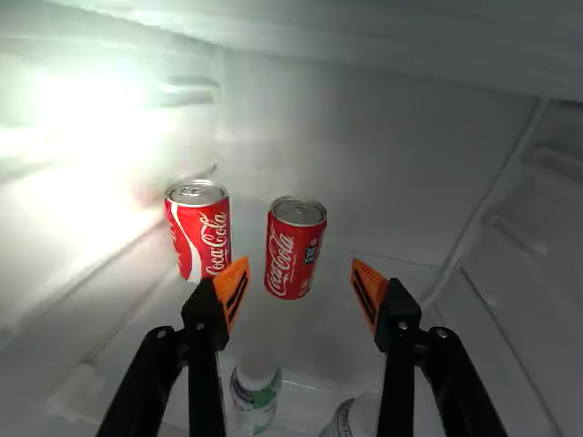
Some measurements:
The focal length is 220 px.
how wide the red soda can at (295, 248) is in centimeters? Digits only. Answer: 5.3
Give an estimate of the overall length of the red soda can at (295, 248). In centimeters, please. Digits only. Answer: 11.4
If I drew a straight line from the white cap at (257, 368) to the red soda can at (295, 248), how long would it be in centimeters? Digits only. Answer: 12.7
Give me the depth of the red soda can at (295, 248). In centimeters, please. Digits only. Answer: 20.8
